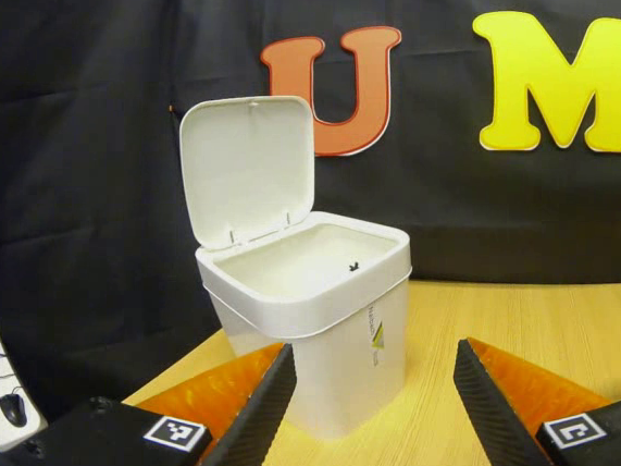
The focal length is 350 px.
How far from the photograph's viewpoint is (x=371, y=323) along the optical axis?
0.34m

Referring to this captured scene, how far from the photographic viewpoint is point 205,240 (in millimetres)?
386

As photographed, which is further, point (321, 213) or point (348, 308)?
point (321, 213)

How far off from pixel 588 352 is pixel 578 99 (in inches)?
19.69

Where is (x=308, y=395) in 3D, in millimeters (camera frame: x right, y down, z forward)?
(-11, 199, 341)

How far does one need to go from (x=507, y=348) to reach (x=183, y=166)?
559 millimetres

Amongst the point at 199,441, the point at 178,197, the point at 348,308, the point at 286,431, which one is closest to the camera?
the point at 199,441

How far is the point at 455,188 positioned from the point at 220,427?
604 mm

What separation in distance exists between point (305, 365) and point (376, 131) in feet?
1.61

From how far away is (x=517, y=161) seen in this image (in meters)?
0.52

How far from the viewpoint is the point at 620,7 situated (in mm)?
293

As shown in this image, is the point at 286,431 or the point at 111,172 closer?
the point at 286,431

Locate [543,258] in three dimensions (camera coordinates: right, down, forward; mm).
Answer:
(451, 67, 571)

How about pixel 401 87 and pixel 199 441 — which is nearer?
pixel 199 441

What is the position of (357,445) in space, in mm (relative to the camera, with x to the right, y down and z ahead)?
(42, 316, 373)

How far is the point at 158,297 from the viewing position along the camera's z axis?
834 millimetres

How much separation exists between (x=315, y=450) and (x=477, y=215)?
526 mm

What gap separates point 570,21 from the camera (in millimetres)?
368

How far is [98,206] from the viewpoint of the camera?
0.70 m

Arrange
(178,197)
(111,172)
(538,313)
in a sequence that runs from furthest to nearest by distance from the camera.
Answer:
(178,197) → (111,172) → (538,313)

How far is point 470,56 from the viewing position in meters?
0.49

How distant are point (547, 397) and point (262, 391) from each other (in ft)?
0.31

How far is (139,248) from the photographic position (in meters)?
0.79
